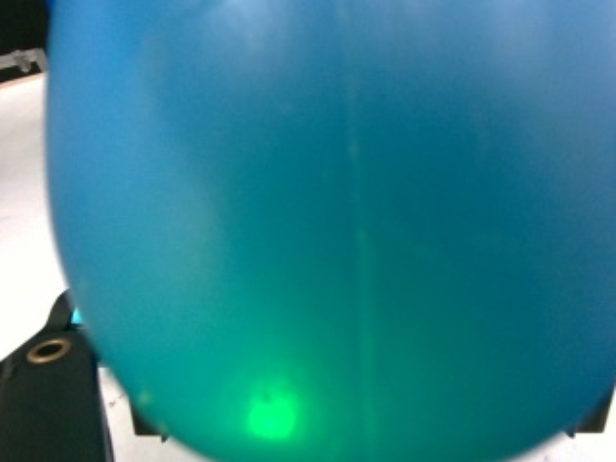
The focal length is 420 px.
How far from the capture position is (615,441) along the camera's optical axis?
14.8 cm

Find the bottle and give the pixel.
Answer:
(360,210)

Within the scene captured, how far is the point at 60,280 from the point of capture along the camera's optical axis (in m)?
0.233

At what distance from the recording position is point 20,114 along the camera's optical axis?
400 millimetres

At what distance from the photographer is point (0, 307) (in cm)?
22.2

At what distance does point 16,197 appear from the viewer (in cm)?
29.6

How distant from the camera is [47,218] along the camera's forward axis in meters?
0.276

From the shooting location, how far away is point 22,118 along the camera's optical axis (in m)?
0.394

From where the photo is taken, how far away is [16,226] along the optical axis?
0.272 meters

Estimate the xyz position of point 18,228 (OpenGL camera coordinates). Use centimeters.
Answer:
(-19.0, 0.2, -27.0)
